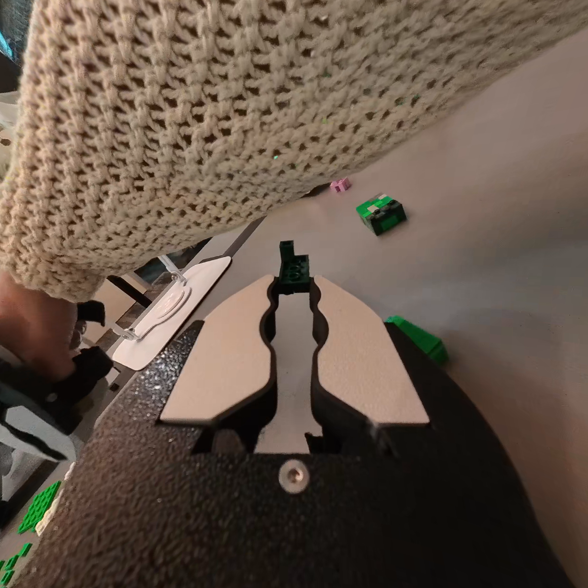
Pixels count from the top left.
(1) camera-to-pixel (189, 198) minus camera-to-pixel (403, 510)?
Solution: Roughly 8.8 centimetres.
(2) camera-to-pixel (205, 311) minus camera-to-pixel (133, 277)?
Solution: Roughly -307.9 centimetres.
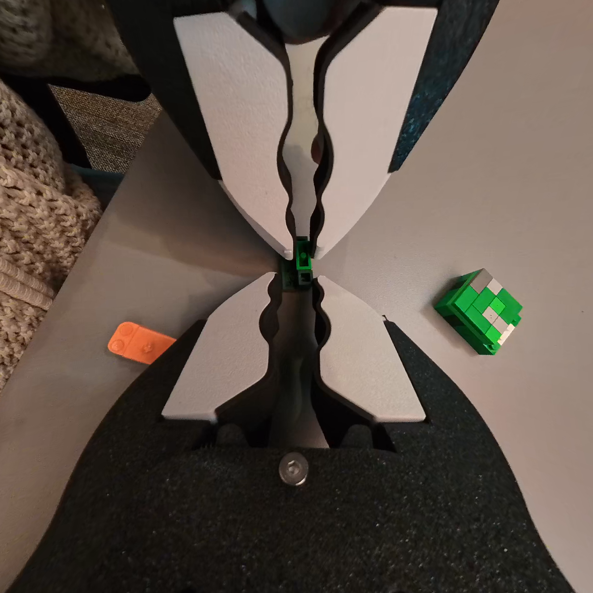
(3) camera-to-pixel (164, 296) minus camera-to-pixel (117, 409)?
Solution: Roughly 7.4 centimetres.
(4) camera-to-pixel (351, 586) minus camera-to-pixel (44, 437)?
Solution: Roughly -8.1 centimetres.
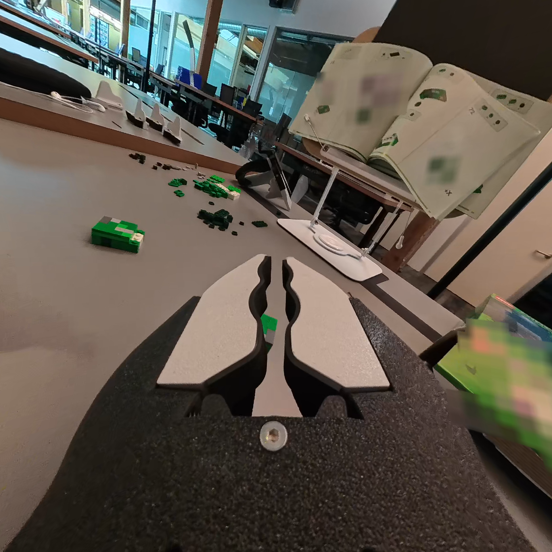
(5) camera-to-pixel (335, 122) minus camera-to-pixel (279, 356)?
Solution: Roughly 21.8 centimetres.
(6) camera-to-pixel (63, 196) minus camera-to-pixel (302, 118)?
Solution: Roughly -20.2 centimetres.
